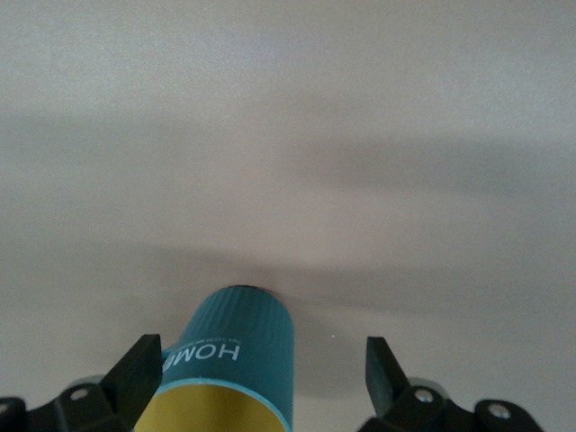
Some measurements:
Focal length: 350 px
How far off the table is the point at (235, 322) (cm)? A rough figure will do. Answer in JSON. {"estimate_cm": 4}
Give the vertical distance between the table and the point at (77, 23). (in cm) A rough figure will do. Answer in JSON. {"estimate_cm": 0}
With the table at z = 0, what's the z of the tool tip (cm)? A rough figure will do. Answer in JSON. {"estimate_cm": 9}
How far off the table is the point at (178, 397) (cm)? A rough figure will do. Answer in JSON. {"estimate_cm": 5}
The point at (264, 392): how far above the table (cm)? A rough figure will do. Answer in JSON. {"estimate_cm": 9}
